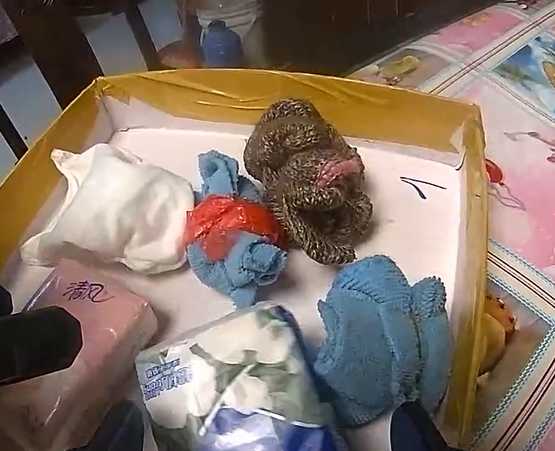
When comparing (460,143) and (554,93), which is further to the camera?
(554,93)

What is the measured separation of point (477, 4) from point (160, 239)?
41.4 centimetres

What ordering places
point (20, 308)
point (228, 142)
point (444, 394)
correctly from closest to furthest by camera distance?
point (444, 394), point (20, 308), point (228, 142)

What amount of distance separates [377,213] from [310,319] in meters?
0.065

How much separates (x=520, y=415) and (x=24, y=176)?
271 millimetres

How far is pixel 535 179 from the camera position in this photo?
0.221m

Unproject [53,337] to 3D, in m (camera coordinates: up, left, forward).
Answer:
(-0.031, 0.065, 0.111)

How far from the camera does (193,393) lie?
124 millimetres

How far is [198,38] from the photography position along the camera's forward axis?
6.294 feet

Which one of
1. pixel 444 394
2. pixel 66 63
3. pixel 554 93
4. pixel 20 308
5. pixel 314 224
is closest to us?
pixel 444 394

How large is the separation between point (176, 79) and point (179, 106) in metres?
0.018

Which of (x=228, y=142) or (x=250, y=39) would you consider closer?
(x=228, y=142)

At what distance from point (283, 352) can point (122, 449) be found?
53 millimetres

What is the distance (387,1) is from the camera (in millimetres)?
1286

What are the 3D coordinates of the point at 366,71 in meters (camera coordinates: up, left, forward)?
(0.114, -0.064, 0.299)

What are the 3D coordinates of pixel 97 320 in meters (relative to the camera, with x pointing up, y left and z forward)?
(-0.036, 0.072, 0.158)

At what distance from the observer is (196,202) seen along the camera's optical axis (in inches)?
7.94

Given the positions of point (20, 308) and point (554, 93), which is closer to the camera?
point (20, 308)

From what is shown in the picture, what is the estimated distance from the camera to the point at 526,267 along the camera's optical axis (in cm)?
18.4

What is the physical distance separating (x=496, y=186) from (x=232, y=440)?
0.194 meters

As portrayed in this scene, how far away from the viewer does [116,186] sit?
19.1 centimetres

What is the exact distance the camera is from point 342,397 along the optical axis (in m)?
0.125

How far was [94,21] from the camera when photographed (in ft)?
10.483
